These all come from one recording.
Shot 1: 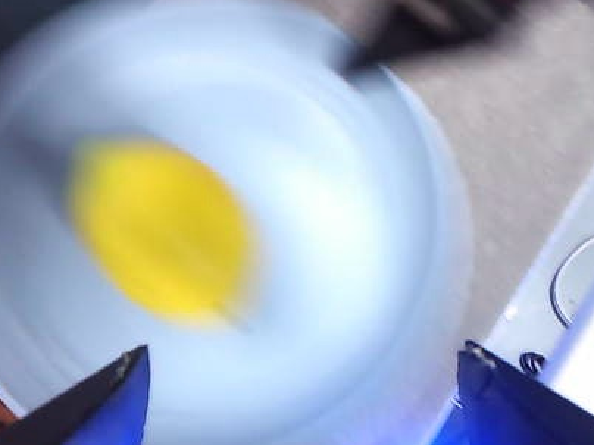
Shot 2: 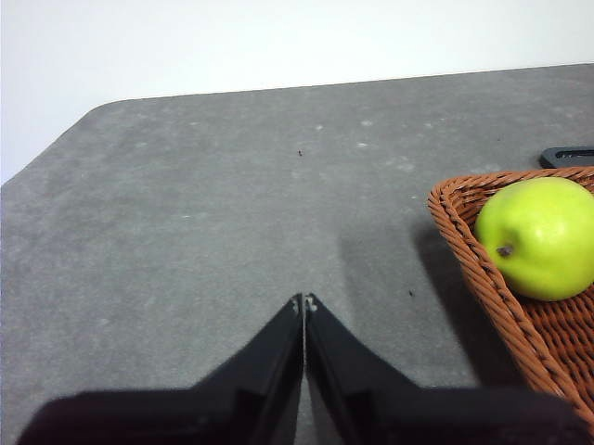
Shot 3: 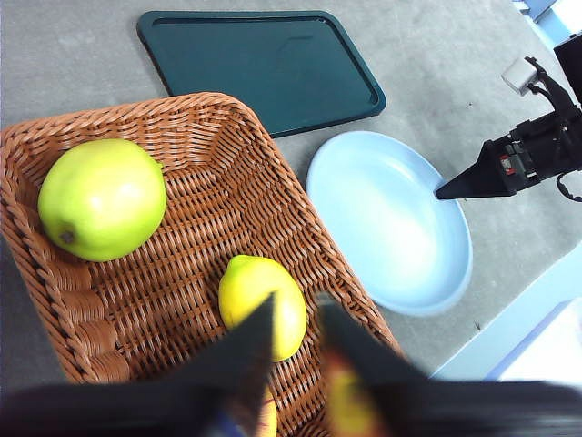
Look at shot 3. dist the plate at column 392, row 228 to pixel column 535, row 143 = 16 cm.
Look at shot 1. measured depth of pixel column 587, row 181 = 42 cm.
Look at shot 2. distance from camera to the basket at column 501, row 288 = 20 cm.
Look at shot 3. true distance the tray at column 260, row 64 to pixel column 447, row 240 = 29 cm.
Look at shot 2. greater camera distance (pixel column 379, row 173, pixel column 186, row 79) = Pixel column 186, row 79.
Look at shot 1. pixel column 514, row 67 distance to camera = 42 cm.
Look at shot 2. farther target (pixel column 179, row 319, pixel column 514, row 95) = Pixel column 514, row 95.
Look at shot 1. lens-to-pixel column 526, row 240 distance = 40 cm.
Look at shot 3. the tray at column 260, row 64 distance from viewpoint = 46 cm.
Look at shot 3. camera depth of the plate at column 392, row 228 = 44 cm.
